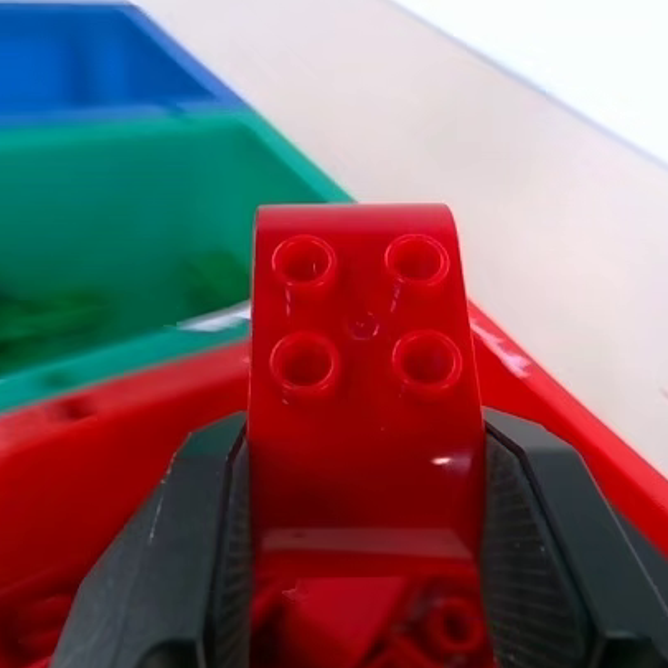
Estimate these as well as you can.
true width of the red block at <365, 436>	3.0 cm
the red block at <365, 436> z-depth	8.3 cm
